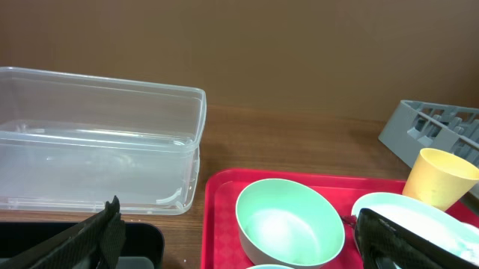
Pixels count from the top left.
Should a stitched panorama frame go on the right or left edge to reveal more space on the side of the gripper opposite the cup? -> left
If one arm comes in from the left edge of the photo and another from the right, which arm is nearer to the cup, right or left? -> right
